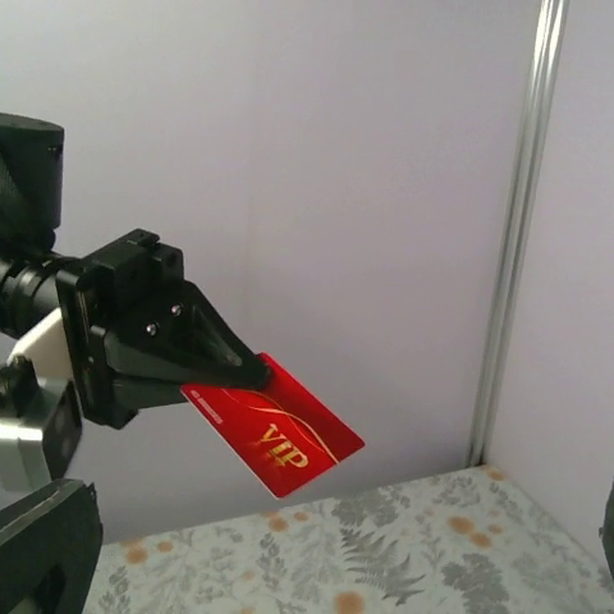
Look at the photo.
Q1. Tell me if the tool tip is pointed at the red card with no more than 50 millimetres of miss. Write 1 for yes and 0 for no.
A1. 0

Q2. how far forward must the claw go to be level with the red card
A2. Around 145 millimetres forward.

